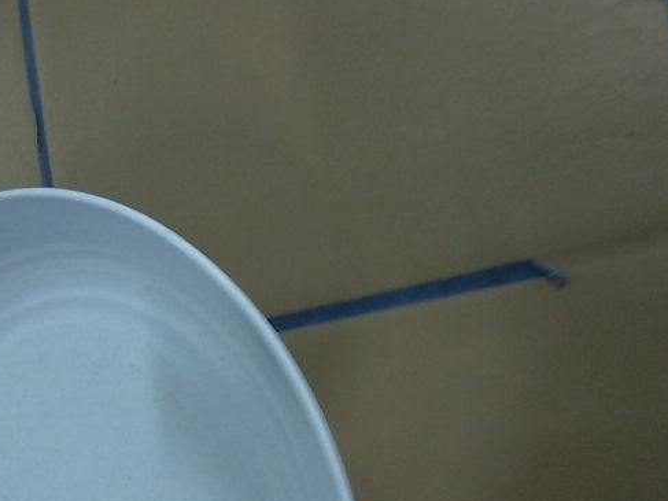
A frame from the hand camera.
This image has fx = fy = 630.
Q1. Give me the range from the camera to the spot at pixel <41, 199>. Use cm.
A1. It's 17.4 centimeters away.

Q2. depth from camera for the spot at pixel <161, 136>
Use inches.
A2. Depth: 16.4 inches.

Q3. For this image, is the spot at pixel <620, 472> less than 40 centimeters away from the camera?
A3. Yes.

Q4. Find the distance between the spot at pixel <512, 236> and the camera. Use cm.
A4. The spot at pixel <512, 236> sits about 32.4 centimeters away.

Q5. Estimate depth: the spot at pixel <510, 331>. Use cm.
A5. Maybe 32.0 centimeters.

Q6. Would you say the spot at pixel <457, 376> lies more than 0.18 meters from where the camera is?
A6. Yes.

